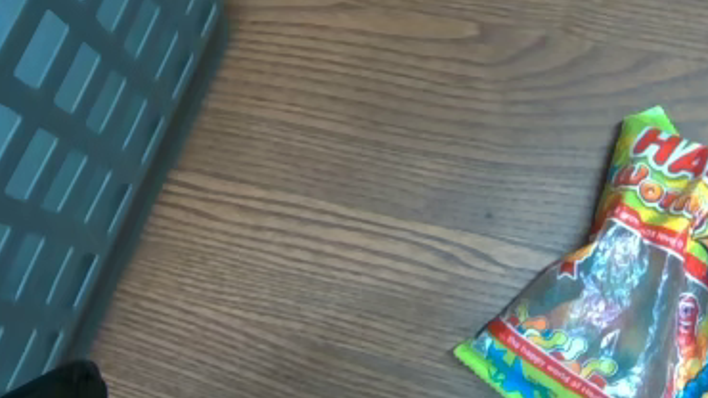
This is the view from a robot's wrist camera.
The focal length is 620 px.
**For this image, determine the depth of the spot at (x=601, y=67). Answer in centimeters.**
Around 33.1 cm.

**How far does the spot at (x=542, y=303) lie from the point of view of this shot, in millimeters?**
Around 276 mm.

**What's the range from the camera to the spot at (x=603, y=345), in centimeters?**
Around 25.9 cm.

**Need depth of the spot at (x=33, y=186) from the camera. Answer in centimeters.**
Around 24.4 cm.

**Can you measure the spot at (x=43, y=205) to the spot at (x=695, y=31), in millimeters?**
Around 332 mm.

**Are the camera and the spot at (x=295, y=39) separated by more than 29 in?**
No.

